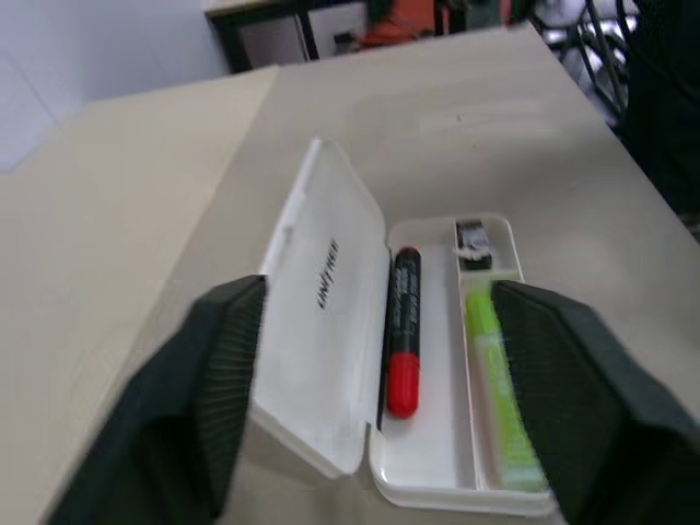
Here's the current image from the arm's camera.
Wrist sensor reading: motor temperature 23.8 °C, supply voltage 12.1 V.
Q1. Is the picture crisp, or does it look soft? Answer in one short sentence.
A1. The picture looks somewhat soft and blurry.

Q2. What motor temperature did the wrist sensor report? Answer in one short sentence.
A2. The motor temperature was 23.8 °C.

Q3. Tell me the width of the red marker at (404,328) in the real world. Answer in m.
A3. Roughly 0.019 m

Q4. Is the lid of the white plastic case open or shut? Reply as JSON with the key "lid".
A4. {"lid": "open"}

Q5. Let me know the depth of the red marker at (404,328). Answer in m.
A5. Roughly 0.246 m

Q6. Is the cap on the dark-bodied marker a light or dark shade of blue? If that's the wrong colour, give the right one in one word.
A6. Red

